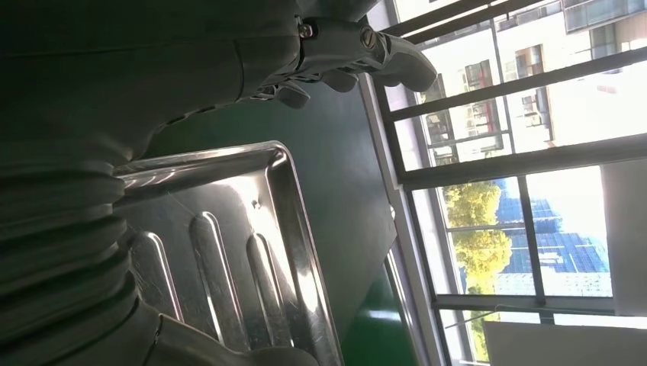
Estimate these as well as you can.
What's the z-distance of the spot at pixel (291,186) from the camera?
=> Approximately 0.289 meters.
